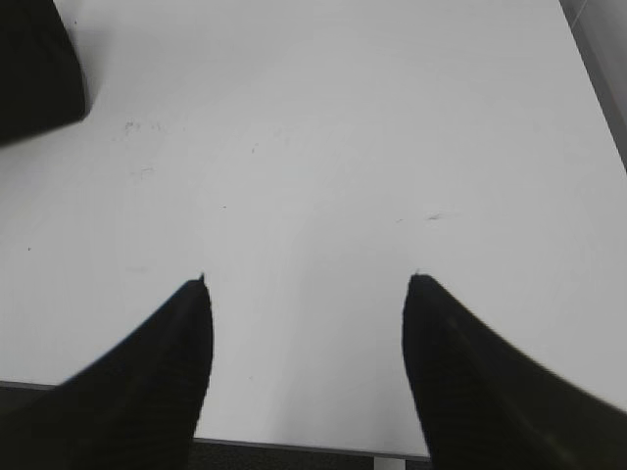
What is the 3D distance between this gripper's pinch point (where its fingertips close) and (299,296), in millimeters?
225

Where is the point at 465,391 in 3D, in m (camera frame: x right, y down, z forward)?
(0.026, 0.030, 0.083)

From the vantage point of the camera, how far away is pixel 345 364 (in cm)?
31.6

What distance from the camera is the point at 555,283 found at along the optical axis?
352mm

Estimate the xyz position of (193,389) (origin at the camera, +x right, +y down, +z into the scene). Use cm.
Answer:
(-2.6, 3.6, 10.2)

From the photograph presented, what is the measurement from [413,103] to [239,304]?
0.254 m

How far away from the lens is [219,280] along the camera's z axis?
349 millimetres

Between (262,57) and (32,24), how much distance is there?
203 mm

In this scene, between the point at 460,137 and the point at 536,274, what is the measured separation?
0.142m

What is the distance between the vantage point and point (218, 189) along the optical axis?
396 millimetres

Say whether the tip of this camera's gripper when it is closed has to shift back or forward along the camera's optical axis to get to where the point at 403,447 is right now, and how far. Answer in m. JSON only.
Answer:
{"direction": "forward", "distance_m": 0.167}

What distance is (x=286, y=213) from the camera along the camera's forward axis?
0.383m

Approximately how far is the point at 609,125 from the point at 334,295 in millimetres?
366

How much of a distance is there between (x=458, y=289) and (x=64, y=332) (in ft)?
0.898

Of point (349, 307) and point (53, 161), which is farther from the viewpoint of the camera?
point (53, 161)

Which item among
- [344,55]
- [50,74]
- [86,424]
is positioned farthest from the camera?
[344,55]

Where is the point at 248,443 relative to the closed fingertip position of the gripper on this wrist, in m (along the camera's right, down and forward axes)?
(-0.039, 0.109, 0.168)

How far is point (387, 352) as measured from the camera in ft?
1.051

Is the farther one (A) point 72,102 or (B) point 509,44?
(B) point 509,44

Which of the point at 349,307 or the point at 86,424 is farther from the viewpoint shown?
the point at 349,307

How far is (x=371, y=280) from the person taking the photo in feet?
1.152

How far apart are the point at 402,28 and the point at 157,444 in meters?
0.521

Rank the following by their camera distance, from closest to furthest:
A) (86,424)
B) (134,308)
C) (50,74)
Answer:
(86,424), (134,308), (50,74)

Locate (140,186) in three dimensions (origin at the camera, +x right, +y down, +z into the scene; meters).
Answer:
(-0.144, -0.025, 0.397)

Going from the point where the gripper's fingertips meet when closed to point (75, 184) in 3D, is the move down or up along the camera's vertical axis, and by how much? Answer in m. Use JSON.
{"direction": "up", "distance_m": 0.052}

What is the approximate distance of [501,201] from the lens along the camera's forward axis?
0.394m

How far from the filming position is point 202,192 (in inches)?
15.55
